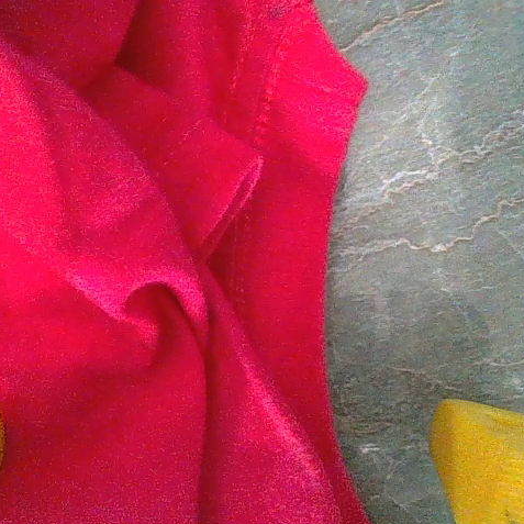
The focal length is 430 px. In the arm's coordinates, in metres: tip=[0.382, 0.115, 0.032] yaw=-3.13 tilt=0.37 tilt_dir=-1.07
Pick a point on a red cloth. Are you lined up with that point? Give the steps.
Red cloth: at (157, 125)
Going straight down, the gripper lands at: (217, 418)
Gap right in the image ~ -0.012 m
Gap up in the image ~ 0.063 m
Image right, in the arm's axes = (cos(yaw), sin(yaw)) = (cos(-3.13), sin(-3.13)) = (-1.000, -0.012)
Image up, in the arm's axes = (-sin(yaw), cos(yaw)) = (0.012, -1.000)
Move = gap right * image right + gap up * image up = -0.012 * (-1.000, -0.012) + 0.063 * (0.012, -1.000) = (0.013, -0.063) m
New position = tip + move = (0.382, 0.115) + (0.013, -0.063) = (0.395, 0.052) m
Length of the move = sqrt(0.013**2 + (-0.063)**2) = 0.064 m
Lined up (within 0.02 m)? 0.064 >= 0.02, so no
